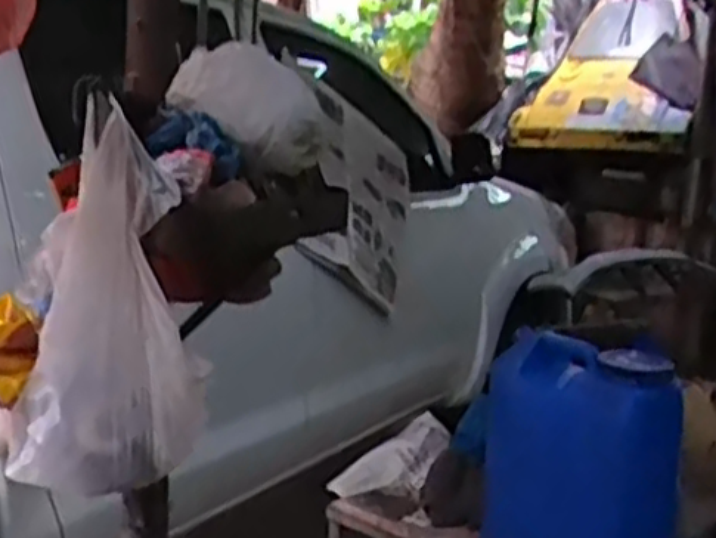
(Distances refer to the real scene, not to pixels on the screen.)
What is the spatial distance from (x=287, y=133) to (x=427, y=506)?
1.090 metres

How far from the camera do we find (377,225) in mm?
2759

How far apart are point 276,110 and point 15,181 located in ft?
2.559

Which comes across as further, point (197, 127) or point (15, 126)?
point (15, 126)

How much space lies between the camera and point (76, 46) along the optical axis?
1569 mm

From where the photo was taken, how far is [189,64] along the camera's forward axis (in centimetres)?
104.8

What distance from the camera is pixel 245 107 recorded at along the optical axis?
1.040 metres

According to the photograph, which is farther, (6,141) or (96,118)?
(6,141)

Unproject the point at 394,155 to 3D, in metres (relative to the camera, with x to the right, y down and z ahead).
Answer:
(0.114, -0.350, 2.886)

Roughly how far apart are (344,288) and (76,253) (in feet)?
5.347

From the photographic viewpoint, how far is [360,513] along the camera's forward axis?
1959 millimetres

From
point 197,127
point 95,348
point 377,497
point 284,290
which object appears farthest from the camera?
point 284,290

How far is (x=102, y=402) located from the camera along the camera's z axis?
94.0cm

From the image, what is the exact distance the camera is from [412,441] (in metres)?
2.190

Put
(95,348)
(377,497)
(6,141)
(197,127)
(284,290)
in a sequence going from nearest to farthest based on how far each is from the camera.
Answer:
(95,348) → (197,127) → (6,141) → (377,497) → (284,290)

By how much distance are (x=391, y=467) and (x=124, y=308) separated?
126.7 centimetres

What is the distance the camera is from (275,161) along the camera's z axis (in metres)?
1.055

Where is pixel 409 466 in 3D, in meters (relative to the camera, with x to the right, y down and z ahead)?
(0.115, 0.439, 2.080)

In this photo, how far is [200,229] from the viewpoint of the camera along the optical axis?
98.2cm

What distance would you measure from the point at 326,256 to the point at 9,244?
1.009 metres

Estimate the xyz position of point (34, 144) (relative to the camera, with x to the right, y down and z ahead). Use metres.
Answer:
(-0.593, -0.229, 1.689)

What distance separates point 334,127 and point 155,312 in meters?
1.836
